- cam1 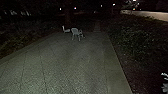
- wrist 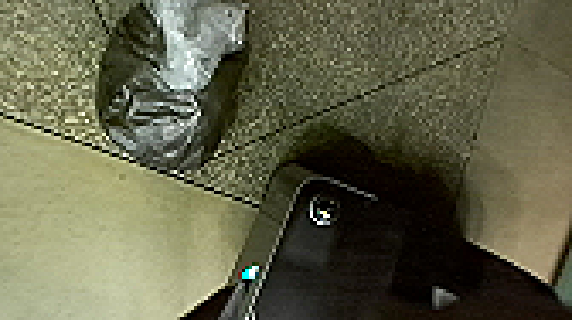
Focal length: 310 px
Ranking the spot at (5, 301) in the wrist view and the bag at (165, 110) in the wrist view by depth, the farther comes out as the spot at (5, 301) in the wrist view.
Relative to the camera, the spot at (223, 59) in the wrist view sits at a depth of 59.7 centimetres.
